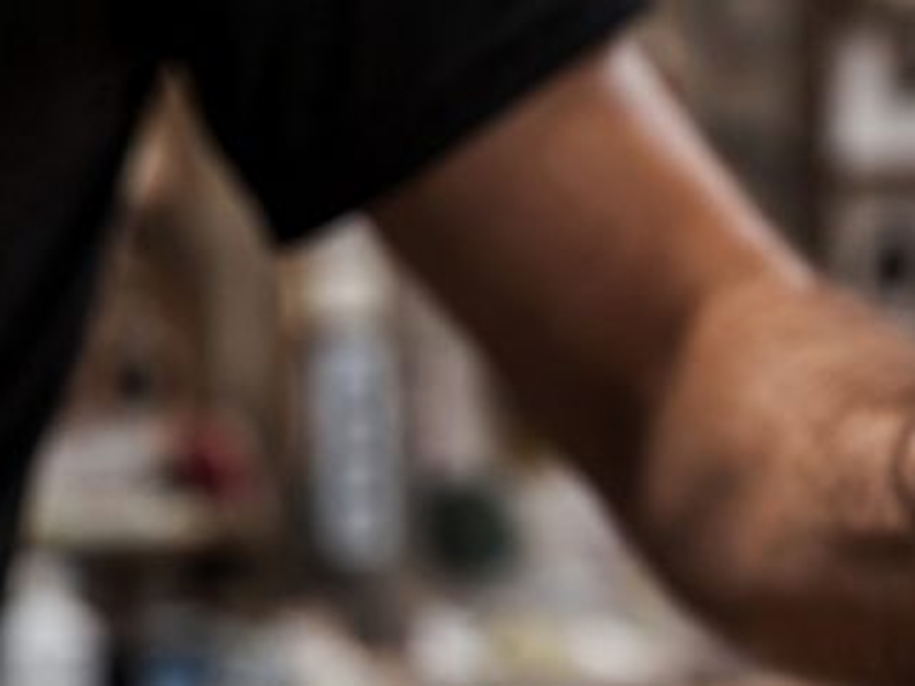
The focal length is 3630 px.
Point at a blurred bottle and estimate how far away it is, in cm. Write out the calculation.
Position in the image: (355, 426)
Edge pixels: (341, 231), (369, 636)
Size in the image = sqrt((369 - 341)^2 + (636 - 231)^2) = 406 px
Physical size ≈ 28.7 cm
Distance from the camera = focal length * physical size / size in the image = 3630 * 28.7 / 406 = 256.6 cm
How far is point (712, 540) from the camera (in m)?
1.160
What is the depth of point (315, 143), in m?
1.234
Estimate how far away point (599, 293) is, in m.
1.233
